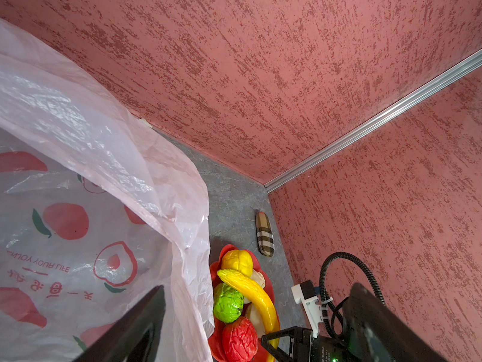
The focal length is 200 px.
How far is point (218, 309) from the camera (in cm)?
40.6
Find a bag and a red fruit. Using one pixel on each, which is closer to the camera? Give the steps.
Bag: at (70, 255), depth ≈ 28.3 cm
Red fruit: at (238, 335), depth ≈ 39.1 cm
Comparison: 28.3 < 39.1
Closer to the camera: bag
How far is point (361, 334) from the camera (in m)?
0.086
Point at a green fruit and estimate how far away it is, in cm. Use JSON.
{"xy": [228, 298], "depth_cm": 40.9}
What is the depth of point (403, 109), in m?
0.789
